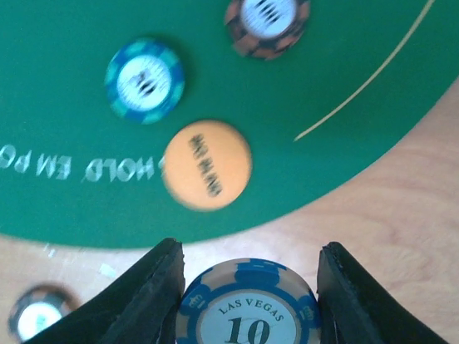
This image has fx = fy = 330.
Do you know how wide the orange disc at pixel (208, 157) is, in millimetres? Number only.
52
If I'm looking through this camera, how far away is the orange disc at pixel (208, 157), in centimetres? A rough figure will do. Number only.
18
